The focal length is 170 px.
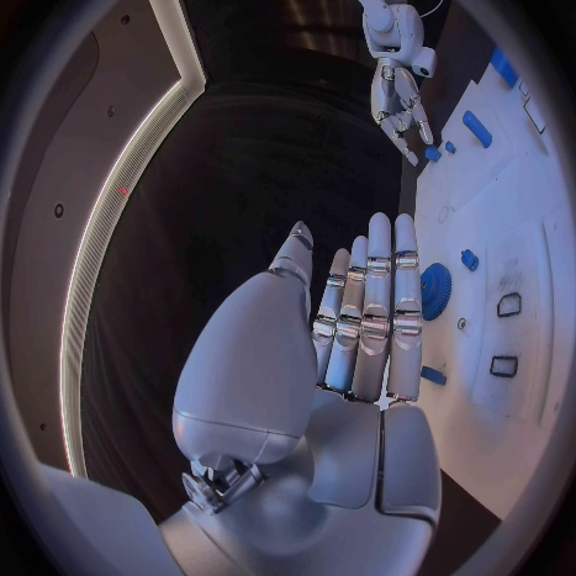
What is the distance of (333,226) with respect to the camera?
622 millimetres

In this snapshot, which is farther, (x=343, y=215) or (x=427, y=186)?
(x=343, y=215)

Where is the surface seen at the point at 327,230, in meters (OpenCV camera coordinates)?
(0.152, -0.180, 0.621)

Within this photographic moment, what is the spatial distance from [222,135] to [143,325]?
35.26 inches

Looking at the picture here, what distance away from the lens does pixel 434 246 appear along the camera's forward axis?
19.1cm

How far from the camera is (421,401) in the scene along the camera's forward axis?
13.2 centimetres

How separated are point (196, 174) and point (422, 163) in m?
0.94

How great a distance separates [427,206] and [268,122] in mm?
874

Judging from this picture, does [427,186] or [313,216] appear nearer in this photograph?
[427,186]

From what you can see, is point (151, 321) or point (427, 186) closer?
point (427, 186)

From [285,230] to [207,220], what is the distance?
0.35 meters

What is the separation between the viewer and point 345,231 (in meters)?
0.61

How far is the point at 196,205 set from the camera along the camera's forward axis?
2.253ft

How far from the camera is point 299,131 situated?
28.19 inches

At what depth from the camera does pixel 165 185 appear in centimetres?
73.6

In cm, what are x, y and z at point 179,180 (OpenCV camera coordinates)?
(-59.2, -46.7, 72.9)

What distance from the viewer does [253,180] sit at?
26.82 inches

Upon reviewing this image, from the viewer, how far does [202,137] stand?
0.78 m

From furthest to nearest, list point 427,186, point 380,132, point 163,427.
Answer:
point 380,132 → point 163,427 → point 427,186

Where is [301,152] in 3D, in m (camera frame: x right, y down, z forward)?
(0.061, -0.513, 0.690)

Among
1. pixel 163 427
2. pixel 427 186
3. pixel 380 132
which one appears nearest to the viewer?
pixel 427 186

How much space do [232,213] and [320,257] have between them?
1.286 feet

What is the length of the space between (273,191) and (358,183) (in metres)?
0.37
